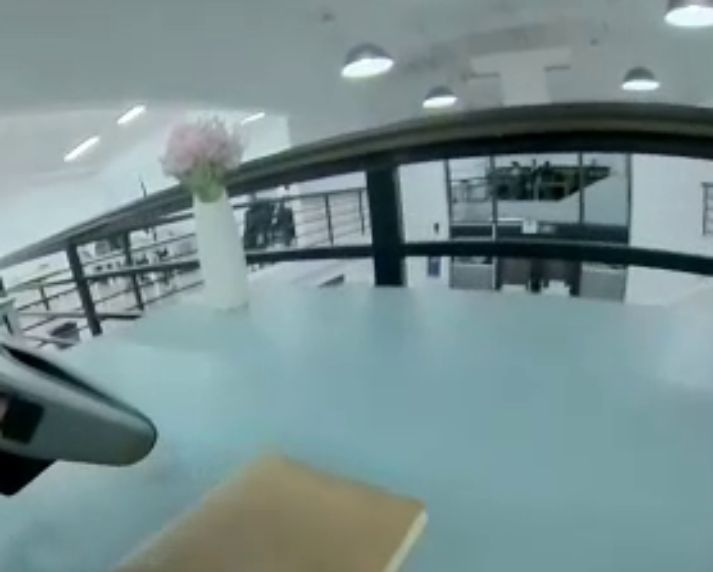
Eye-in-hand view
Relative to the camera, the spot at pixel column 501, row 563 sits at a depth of 0.16 m.
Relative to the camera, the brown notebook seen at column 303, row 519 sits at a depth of 0.17 m.
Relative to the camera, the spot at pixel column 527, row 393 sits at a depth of 0.31 m.
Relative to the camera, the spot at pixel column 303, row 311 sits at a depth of 0.59 m.
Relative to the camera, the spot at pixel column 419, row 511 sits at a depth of 0.17 m.
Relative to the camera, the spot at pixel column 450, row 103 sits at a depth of 6.08 m.
